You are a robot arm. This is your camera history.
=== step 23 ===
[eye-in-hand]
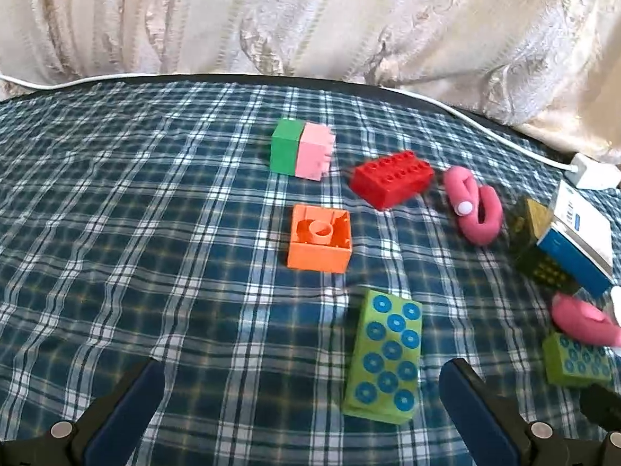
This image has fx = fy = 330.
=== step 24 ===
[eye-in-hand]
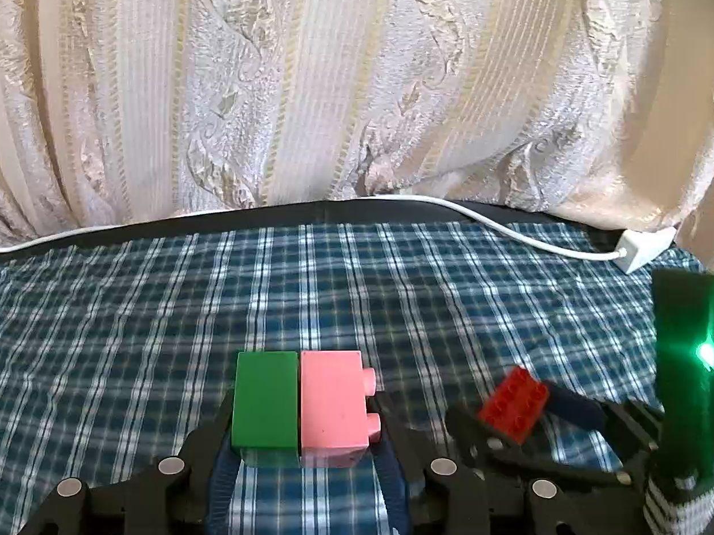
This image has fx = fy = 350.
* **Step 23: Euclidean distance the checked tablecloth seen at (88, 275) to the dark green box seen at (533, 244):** 280 mm
